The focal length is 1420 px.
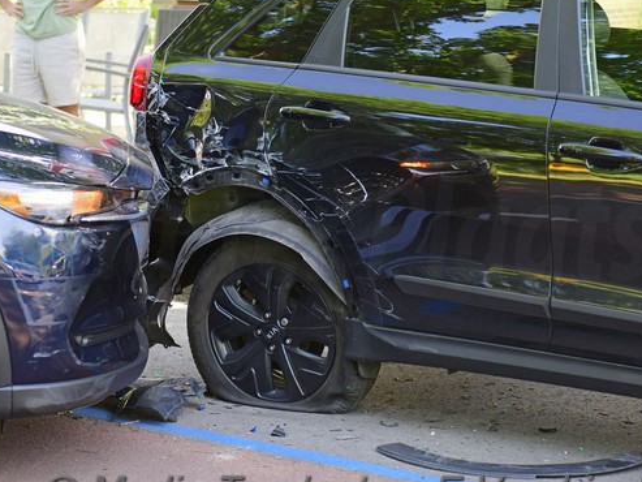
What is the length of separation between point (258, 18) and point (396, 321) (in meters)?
1.38

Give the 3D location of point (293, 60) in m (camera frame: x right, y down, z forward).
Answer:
(-0.11, -0.72, 5.66)

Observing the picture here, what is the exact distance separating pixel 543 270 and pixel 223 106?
150cm

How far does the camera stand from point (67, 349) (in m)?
4.71

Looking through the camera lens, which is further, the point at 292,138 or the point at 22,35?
the point at 22,35

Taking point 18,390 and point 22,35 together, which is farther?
point 22,35

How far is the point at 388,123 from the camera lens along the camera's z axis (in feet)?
17.5

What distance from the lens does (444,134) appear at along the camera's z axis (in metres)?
5.23

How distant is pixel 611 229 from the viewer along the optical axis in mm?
4926

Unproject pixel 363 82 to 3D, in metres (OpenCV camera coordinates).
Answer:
(0.17, -0.61, 5.47)

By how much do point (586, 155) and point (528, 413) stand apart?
1.47m

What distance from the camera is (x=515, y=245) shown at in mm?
5109

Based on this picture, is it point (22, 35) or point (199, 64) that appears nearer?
point (199, 64)

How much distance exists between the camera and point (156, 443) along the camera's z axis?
5.40 metres

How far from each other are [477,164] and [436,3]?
72 cm

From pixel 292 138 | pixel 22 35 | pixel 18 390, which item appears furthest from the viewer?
pixel 22 35

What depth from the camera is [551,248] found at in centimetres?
505

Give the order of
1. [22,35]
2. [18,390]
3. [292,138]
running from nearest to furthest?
[18,390] < [292,138] < [22,35]

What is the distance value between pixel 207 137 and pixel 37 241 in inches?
51.2

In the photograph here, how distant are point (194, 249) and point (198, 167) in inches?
13.3

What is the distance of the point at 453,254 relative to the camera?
5.23 meters

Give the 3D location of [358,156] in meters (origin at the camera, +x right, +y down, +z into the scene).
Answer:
(0.14, -0.32, 5.40)

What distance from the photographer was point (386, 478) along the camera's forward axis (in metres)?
5.05
